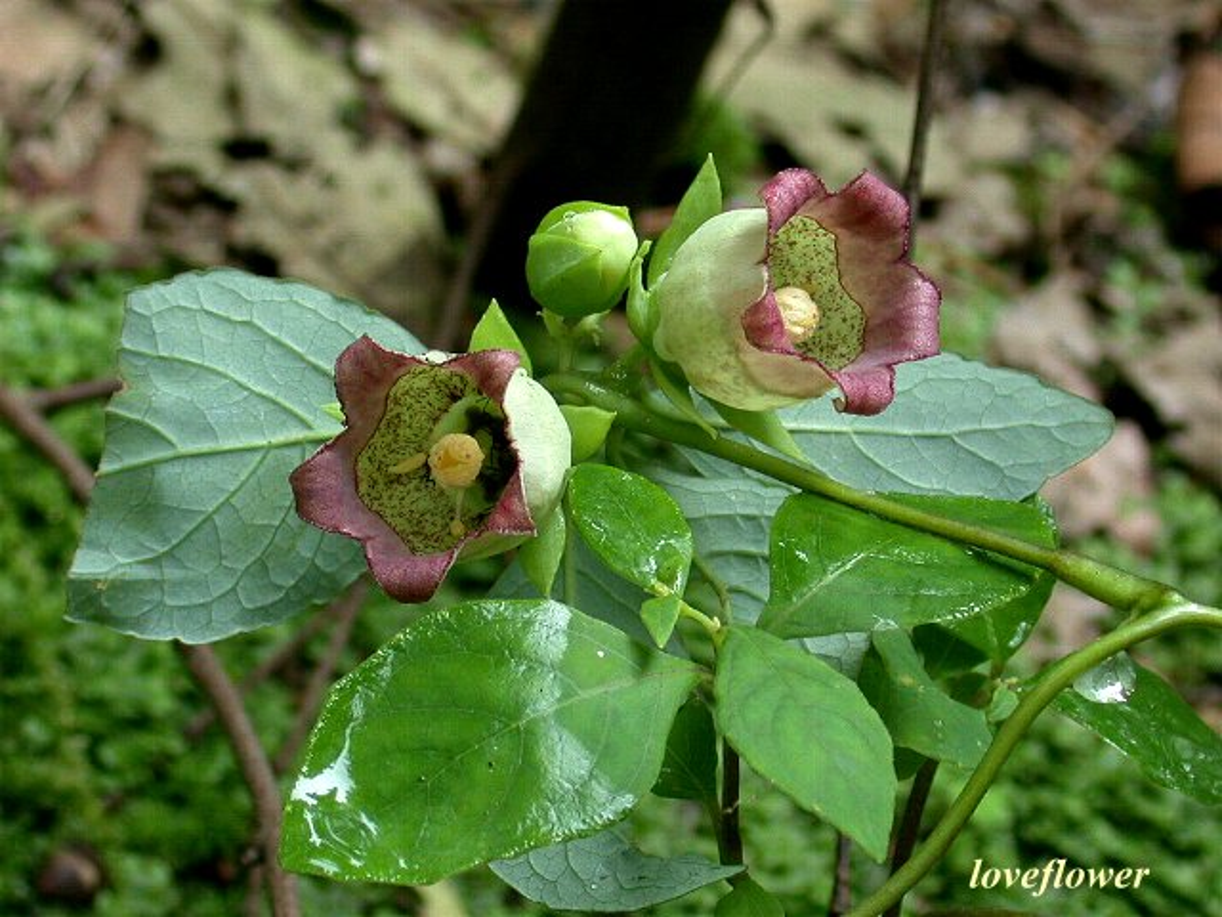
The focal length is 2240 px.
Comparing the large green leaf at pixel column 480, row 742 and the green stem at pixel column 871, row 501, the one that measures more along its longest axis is the green stem.
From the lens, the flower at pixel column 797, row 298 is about 26.9 centimeters away.
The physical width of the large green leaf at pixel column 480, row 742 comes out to 2.6 centimeters.
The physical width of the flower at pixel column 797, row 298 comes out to 2.8 centimeters.
